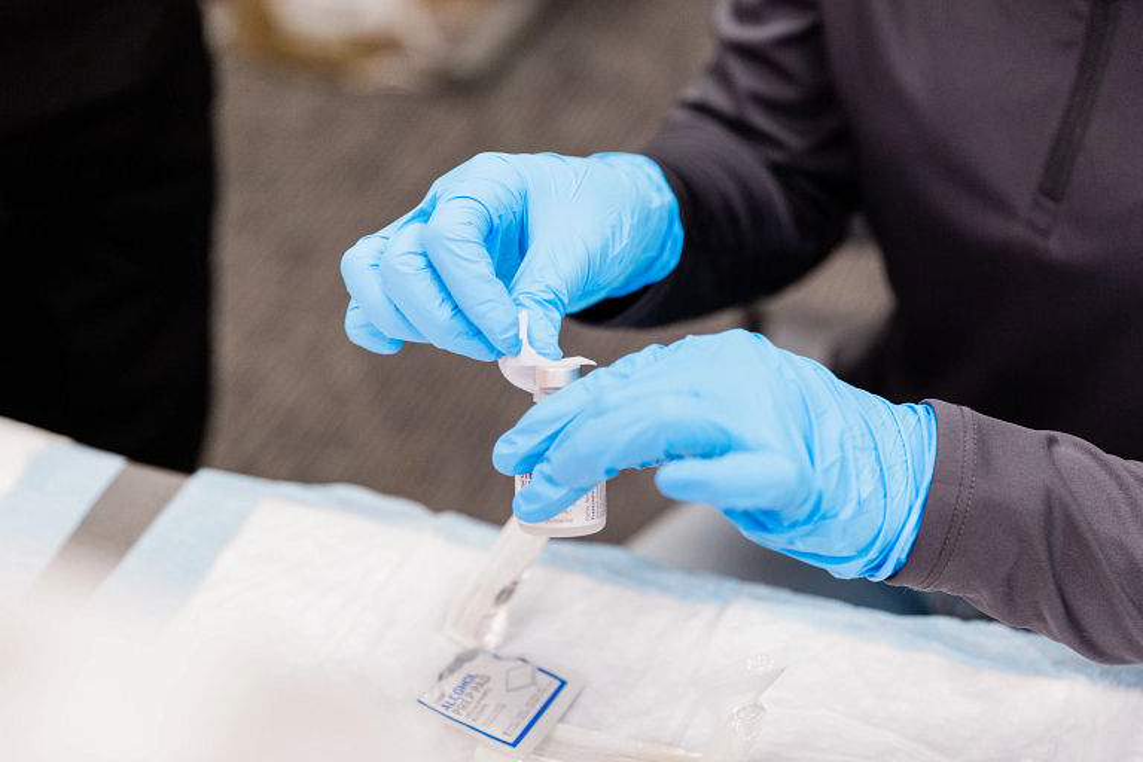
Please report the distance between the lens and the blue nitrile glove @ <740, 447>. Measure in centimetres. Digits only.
44.1

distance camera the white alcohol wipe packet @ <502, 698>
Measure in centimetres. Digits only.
50.3

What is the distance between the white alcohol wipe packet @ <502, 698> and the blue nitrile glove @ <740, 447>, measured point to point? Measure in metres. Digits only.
0.145

